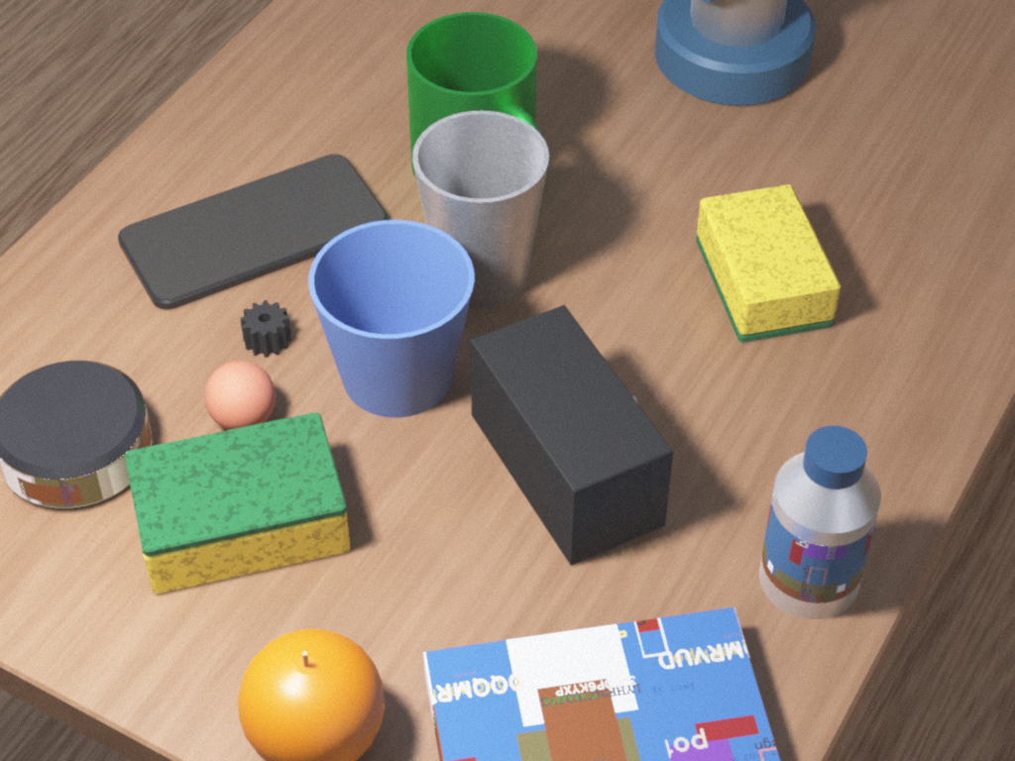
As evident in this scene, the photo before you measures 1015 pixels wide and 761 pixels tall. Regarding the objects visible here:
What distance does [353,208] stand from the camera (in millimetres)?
1180

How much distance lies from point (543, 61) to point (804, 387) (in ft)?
1.079

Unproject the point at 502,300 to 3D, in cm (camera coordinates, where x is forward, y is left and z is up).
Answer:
(113.3, 0.3, 4.8)

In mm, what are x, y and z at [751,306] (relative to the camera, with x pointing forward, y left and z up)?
(1094, -141, 43)

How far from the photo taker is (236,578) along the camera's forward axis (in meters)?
1.005

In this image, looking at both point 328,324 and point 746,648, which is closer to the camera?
point 746,648

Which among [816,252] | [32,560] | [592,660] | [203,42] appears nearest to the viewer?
[592,660]

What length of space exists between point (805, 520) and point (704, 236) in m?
0.270

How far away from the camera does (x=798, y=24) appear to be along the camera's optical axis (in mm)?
1260

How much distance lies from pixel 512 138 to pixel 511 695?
34.4cm

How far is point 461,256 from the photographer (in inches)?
41.39

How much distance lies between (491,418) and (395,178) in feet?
0.757

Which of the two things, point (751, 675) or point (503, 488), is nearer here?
point (751, 675)

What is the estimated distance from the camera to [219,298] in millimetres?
1140

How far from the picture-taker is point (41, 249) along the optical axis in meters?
1.167

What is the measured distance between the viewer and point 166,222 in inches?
46.12

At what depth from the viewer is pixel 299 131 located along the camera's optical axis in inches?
48.84

